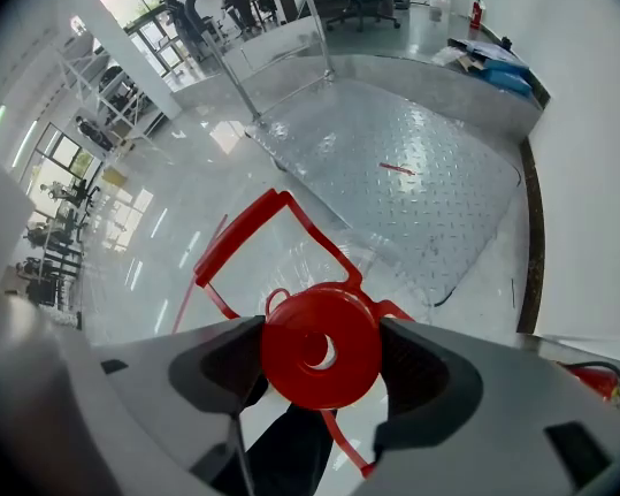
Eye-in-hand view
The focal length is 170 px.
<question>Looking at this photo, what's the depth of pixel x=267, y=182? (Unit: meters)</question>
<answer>0.838 m.</answer>
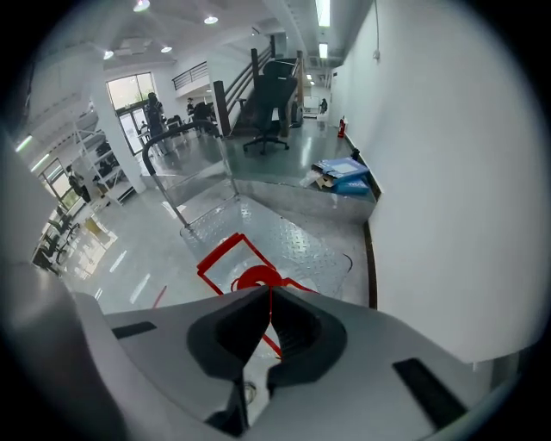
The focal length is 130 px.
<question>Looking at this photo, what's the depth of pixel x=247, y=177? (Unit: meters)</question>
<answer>1.175 m.</answer>
